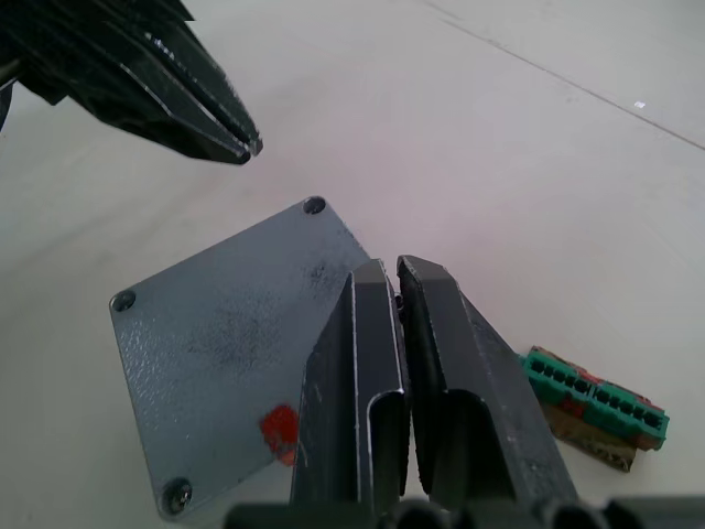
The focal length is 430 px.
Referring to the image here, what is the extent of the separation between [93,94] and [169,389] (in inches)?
3.05

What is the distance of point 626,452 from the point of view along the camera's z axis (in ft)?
0.461

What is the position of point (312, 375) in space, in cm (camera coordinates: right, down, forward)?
(-0.6, 1.8, 6.6)

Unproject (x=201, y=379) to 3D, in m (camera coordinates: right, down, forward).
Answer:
(-0.040, 0.032, 0.115)

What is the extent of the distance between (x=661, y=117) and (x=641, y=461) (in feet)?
0.606

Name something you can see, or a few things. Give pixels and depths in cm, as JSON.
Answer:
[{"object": "small green terminal-block circuit board", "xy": [595, 405], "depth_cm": 13.7}]

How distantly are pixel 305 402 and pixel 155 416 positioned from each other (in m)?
0.067

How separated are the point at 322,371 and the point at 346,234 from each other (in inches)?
2.92

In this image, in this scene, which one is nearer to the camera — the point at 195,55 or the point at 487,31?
the point at 195,55

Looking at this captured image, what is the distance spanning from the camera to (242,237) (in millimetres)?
142

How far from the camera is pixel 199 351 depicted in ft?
0.395

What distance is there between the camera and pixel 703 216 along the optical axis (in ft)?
0.627

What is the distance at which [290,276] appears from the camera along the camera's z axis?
13.0cm

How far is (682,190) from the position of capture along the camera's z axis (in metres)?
0.202

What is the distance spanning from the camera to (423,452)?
0.068 m

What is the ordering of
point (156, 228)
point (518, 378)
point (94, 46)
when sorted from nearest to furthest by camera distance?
point (518, 378), point (94, 46), point (156, 228)

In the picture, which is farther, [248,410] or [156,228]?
[156,228]

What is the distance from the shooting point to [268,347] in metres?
0.118
